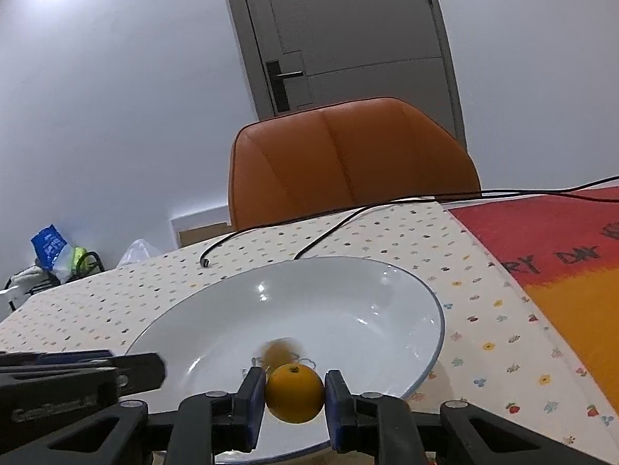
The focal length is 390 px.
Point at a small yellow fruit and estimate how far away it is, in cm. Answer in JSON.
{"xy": [293, 388], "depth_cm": 12.8}
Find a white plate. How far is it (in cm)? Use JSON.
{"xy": [369, 319], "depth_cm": 26.8}
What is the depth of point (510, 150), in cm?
116.3
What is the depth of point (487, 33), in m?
1.02
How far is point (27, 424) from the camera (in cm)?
8.5
